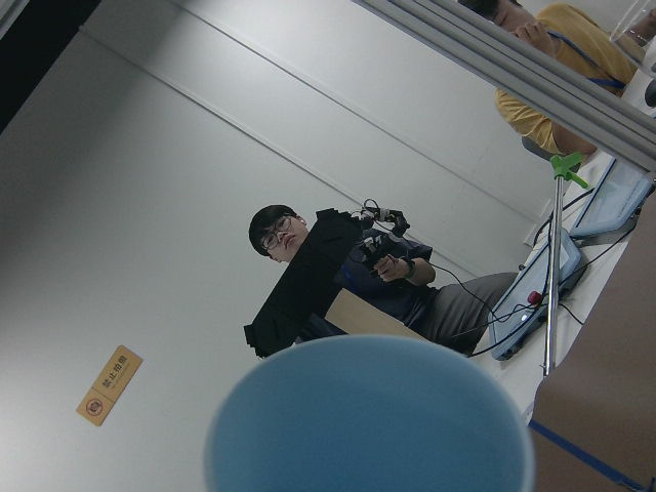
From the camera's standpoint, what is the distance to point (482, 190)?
2583 millimetres

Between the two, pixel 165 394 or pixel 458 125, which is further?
pixel 458 125

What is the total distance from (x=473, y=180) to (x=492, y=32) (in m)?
2.02

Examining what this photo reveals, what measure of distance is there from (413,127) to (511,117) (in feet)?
3.80

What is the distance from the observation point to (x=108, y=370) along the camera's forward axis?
7.984ft

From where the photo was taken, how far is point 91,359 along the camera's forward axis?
2.44 m

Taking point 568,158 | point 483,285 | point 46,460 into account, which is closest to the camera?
point 568,158

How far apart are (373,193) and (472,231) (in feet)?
1.86

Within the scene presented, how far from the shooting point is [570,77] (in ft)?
2.08

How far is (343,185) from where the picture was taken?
2583 mm

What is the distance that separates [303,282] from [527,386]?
577 mm

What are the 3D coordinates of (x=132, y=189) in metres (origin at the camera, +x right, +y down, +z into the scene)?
(-1.055, -0.321, 2.568)

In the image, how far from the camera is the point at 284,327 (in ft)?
4.00

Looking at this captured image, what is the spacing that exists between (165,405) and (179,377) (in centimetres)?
15.2

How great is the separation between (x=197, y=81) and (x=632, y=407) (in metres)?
2.65

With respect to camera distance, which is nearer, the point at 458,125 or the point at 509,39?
the point at 509,39

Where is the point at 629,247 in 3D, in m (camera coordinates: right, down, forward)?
(0.395, -0.002, 0.623)

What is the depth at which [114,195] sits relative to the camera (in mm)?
2564

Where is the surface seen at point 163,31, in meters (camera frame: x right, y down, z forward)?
(-0.930, -1.226, 2.682)

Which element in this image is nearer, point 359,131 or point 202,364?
point 202,364

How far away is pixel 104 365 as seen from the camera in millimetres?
2440

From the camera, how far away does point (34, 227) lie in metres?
2.54

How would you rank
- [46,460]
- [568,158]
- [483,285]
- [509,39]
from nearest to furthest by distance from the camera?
1. [509,39]
2. [568,158]
3. [483,285]
4. [46,460]
